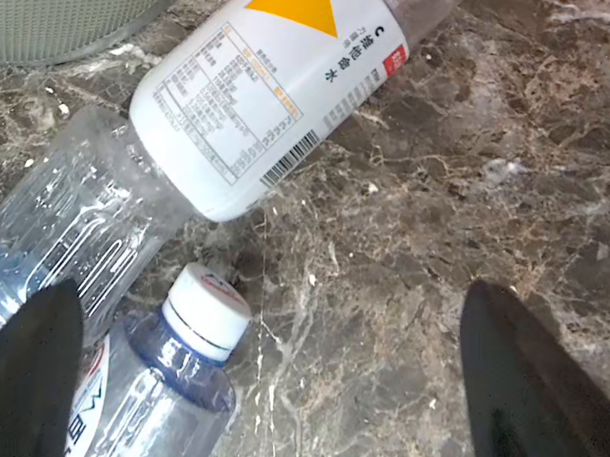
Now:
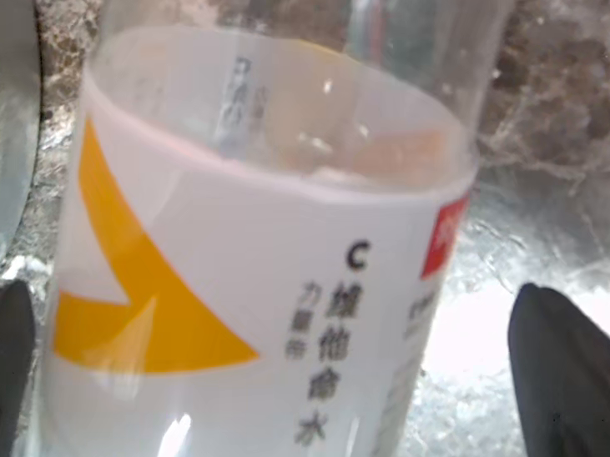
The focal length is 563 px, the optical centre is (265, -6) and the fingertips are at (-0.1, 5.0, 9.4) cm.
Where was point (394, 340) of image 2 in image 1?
[373, 64]
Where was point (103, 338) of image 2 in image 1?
[279, 6]
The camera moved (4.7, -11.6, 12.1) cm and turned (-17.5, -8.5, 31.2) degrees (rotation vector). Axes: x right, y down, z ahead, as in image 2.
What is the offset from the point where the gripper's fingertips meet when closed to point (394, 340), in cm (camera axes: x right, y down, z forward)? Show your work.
In image 1: (373, 64)
Lens distortion: small
Without the rotation = (373, 64) rotated by (17.5, 8.5, -31.2) degrees = (438, -197)
Parallax in y = -197 - 340 = -537 px
Pixels from centre = -197 - (-6) = -191 px
Depth = (focal length * move down - pixels from centre * move ahead) / parallax = (563 * (-11.6) - (-191) * 12.1) / (-537) = (-6530.8 - (-2311.1)) / (-537) = -4219.7 / (-537) = 7.9 cm
Right of the camera ≈ 1.8 cm
Down from the camera ≈ 4.5 cm
Offset = (right, down, depth) - fingertips = (1.8, 4.5, 7.9) - (-0.1, 5.0, 9.4) = (1.9, -0.5, -1.5) cm
Is that point where the fingertips would close? maybe
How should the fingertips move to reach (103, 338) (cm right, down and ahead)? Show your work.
In image 1: (279, 6)
Lens distortion: small
Without the rotation = (279, 6) rotated by (17.5, 8.5, -31.2) degrees = (319, -196)
Parallax in y = -196 - 338 = -534 px
Pixels from centre = -196 - (-6) = -190 px
Depth = (focal length * move down - pixels from centre * move ahead) / parallax = (563 * (-11.6) - (-190) * 12.1) / (-534) = (-6530.8 - (-2299)) / (-534) = -4231.8 / (-534) = 7.9 cm
Right of the camera ≈ -2.3 cm
Down from the camera ≈ 4.5 cm
Offset = (right, down, depth) - fingertips = (-2.3, 4.5, 7.9) - (-0.1, 5.0, 9.4) = (-2.2, -0.5, -1.5) cm
Is that point where the fingertips would close? maybe
